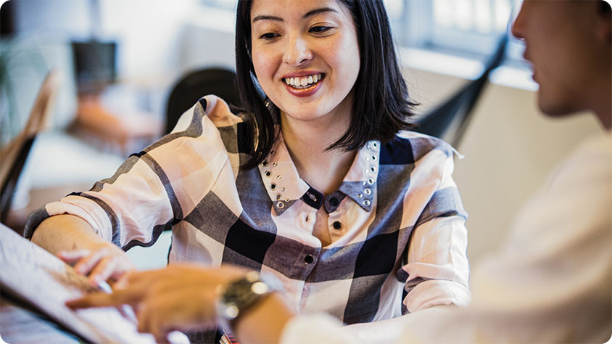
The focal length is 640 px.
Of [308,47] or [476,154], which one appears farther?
[476,154]

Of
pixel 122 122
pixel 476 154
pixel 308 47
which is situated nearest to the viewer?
pixel 308 47

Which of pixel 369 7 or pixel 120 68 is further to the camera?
pixel 120 68

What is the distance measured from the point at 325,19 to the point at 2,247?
0.61 meters

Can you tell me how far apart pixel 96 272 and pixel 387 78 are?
65 centimetres

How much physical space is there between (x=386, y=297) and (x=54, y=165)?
346 cm

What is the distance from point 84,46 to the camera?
4.82 m

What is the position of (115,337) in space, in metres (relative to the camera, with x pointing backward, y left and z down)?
(-0.68, 0.20, 0.18)

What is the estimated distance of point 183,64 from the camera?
587cm

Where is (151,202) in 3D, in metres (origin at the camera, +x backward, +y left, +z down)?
(-1.06, 0.26, 0.05)

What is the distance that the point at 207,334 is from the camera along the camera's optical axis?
1.14 meters

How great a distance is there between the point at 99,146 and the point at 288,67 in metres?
3.84

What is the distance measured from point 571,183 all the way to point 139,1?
5.54m

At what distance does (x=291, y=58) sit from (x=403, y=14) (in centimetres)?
252

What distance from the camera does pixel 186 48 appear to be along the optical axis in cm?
577

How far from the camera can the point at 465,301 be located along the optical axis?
3.48 ft

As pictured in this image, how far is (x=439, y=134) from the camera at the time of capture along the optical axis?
191 centimetres

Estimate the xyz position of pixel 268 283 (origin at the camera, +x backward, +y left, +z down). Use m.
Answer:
(-0.66, 0.04, 0.12)

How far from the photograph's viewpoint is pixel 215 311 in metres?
0.64

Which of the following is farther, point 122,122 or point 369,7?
point 122,122

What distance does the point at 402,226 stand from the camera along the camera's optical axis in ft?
3.84

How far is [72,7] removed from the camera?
5184 millimetres

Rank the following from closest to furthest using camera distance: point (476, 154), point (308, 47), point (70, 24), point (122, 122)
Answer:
point (308, 47) < point (476, 154) < point (122, 122) < point (70, 24)
